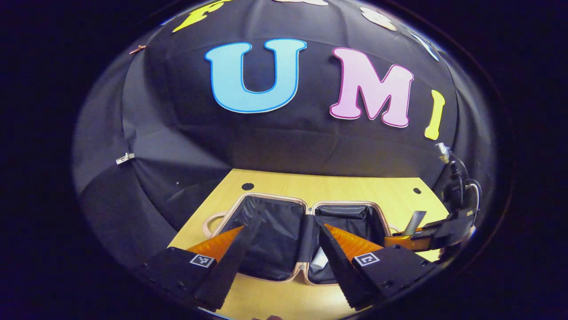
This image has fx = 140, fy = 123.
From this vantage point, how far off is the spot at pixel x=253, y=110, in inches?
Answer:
17.5
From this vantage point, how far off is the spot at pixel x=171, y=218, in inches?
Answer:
20.6
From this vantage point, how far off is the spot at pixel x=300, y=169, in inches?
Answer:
26.0
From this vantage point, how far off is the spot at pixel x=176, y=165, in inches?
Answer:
22.2
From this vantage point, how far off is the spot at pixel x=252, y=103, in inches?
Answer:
16.7
